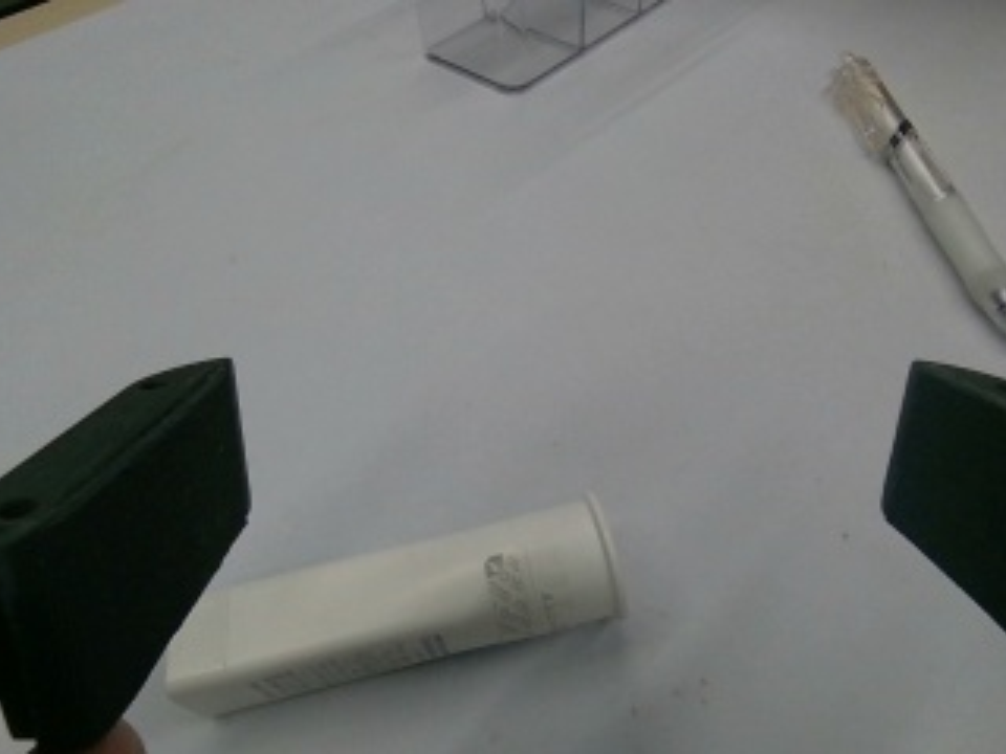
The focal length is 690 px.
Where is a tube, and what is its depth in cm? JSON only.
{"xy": [400, 604], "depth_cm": 13.1}
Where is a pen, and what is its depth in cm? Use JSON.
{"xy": [932, 196], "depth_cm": 21.7}
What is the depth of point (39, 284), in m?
0.228
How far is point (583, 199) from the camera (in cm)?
23.7
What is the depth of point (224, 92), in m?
0.298
